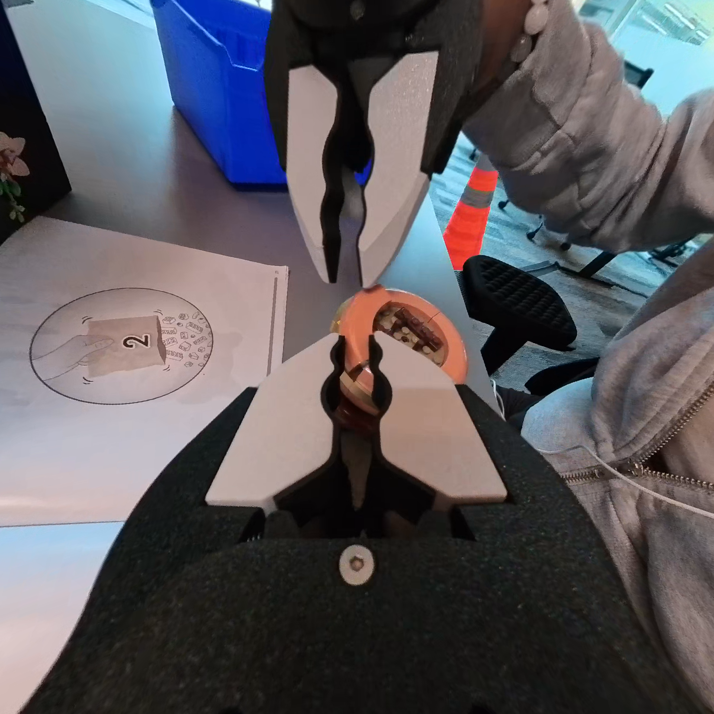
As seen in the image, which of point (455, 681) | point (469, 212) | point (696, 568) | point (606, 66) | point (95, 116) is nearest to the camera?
point (455, 681)

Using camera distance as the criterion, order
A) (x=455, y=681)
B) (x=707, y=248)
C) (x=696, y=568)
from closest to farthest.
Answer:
(x=455, y=681), (x=696, y=568), (x=707, y=248)

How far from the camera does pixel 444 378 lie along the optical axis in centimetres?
9.8

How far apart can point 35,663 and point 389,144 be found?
23.5 cm

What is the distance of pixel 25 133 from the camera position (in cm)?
18.6

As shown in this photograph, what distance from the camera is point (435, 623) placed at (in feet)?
0.142

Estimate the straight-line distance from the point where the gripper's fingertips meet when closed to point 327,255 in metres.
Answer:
0.044

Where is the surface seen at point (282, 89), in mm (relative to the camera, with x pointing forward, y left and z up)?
(137, 34, 123)

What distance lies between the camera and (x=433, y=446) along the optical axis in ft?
0.246

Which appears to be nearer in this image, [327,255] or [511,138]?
[327,255]

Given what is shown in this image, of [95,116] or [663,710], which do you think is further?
[95,116]

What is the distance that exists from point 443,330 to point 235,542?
0.484 feet

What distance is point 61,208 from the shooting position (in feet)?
0.727

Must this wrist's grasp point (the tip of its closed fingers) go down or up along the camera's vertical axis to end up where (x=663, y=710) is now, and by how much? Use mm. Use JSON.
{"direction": "down", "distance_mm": 54}

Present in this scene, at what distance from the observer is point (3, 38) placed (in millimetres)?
162

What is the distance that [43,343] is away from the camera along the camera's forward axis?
0.544 feet

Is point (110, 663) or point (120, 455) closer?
point (110, 663)

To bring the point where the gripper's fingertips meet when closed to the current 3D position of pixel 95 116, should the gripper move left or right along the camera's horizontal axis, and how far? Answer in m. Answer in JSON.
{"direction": "left", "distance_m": 0.261}

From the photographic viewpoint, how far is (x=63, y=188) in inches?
8.89

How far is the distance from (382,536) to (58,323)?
224 millimetres

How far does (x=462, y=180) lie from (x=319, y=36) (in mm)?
3135

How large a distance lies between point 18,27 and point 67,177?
0.322 meters

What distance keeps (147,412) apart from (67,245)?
0.470ft

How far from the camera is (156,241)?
23.5cm

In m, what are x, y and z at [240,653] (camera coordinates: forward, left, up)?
(0.041, 0.016, -0.040)

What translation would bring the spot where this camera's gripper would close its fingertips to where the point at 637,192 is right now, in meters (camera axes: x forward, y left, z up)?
(0.106, -0.234, 0.128)

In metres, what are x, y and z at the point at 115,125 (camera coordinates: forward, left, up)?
(0.302, 0.244, 0.233)
